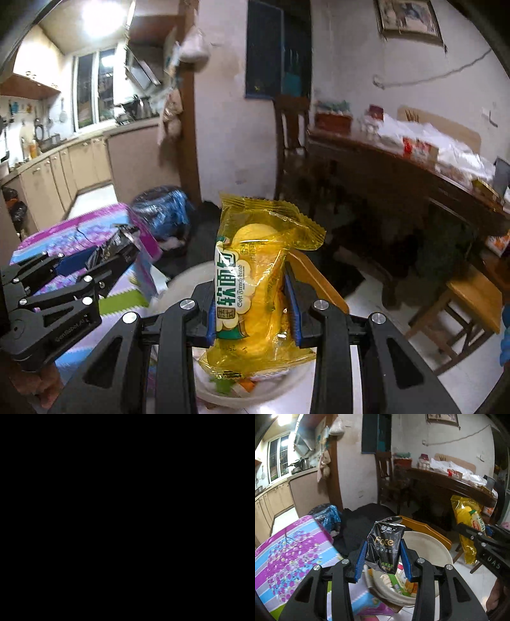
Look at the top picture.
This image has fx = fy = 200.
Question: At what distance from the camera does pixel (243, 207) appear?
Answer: The distance between the lens and pixel (243, 207) is 5.3in.

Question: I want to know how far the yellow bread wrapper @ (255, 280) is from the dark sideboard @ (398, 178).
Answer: In the real scene, the yellow bread wrapper @ (255, 280) and the dark sideboard @ (398, 178) are separated by 18.1in, point to point.

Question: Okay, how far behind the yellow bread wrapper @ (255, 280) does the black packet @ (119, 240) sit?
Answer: The distance from the camera to the black packet @ (119, 240) exceeds that to the yellow bread wrapper @ (255, 280) by 3.8in.

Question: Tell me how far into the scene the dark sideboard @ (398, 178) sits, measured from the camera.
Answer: Looking through the camera, the dark sideboard @ (398, 178) is about 14.5in away.

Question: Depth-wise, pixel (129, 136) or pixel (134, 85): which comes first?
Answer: Of pixel (129, 136) and pixel (134, 85), the one in front from the camera's view is pixel (129, 136).

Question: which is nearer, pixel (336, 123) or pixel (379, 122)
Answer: Out of pixel (336, 123) and pixel (379, 122), closest to the camera is pixel (379, 122).

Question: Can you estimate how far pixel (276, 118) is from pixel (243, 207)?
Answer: Pixel (243, 207) and pixel (276, 118) sit about 56.6in from each other.

